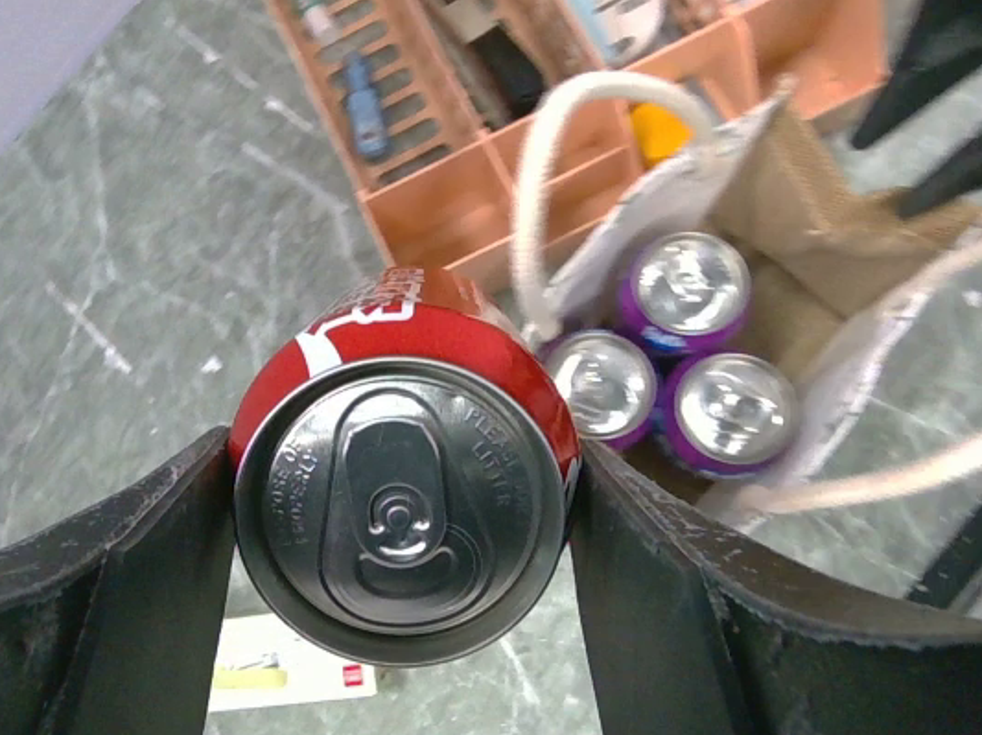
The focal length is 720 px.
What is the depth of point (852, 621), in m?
0.064
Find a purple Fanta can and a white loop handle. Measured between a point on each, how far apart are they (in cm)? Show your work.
Purple Fanta can: pixel (730, 413), depth: about 34.8 cm
White loop handle: pixel (597, 85), depth: about 25.0 cm
Difference in the image plane: about 15.1 cm
Depth difference = 34.8 - 25.0 = 9.8 cm
Straight-line distance = sqrt(difference in the image plane^2 + depth difference^2) = sqrt(15.1^2 + 9.8^2) = 18.0 cm
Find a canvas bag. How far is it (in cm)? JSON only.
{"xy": [844, 271], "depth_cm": 39.6}
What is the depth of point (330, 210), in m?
0.530
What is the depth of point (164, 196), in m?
0.556
